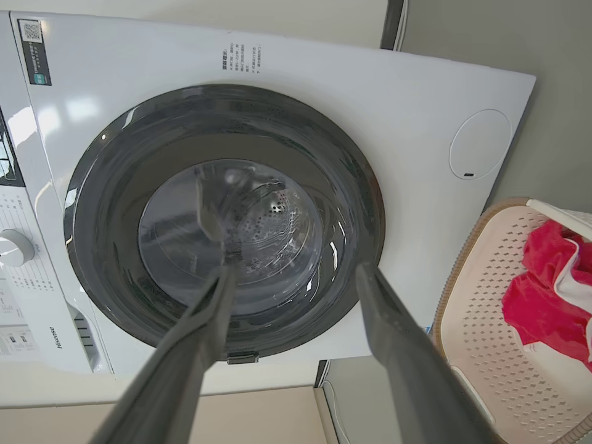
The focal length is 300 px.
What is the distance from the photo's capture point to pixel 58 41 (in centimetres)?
38.0

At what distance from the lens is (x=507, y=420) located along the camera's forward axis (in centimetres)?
40.1

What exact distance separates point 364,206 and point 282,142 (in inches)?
6.83

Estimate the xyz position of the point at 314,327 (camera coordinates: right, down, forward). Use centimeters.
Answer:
(3.8, 22.0, 62.1)

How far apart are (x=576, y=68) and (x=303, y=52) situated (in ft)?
1.395

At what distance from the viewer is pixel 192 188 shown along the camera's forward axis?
50.2 centimetres

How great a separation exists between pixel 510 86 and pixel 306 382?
1867 millimetres

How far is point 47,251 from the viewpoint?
1.656 feet

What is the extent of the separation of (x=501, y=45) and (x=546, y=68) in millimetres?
134

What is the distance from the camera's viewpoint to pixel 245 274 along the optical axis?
60.4 centimetres

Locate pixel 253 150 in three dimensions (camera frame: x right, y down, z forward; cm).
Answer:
(-6.3, -10.5, 45.6)

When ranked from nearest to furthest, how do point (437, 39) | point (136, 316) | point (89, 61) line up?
point (89, 61)
point (136, 316)
point (437, 39)

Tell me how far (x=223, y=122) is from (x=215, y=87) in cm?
4.4

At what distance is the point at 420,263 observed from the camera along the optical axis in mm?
644

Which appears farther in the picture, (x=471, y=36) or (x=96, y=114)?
(x=471, y=36)

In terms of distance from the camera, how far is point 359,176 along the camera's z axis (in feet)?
1.628

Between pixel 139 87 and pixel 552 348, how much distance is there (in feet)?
2.369

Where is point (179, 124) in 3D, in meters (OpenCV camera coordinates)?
(-0.156, -0.130, 0.414)

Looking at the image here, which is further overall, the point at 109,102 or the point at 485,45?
the point at 485,45

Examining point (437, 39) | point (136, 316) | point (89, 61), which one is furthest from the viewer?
point (437, 39)

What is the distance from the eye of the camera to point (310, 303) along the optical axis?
23.74 inches

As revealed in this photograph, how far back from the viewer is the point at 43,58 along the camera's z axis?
1.264ft

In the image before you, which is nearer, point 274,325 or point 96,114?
point 96,114
